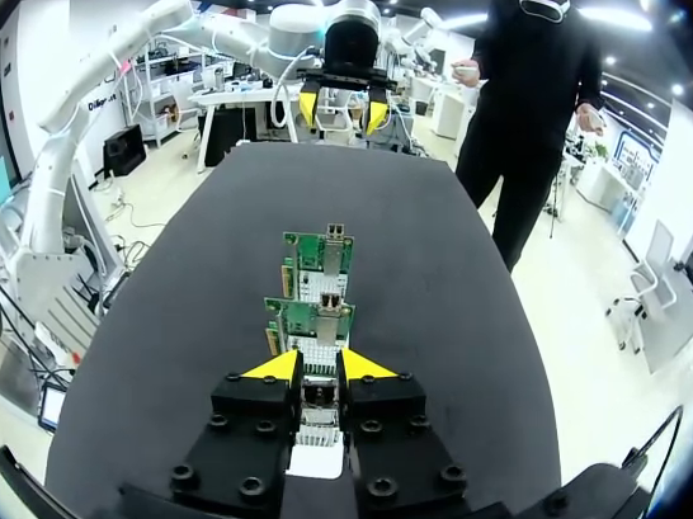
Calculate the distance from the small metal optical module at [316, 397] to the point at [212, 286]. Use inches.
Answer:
12.8
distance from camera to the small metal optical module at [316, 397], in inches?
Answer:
4.0
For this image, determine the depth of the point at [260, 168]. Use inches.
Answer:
25.4
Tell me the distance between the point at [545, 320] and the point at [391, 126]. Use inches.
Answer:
81.9
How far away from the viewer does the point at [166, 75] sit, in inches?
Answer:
103.3
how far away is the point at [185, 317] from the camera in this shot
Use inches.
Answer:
12.6
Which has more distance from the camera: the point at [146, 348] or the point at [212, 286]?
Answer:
point at [212, 286]
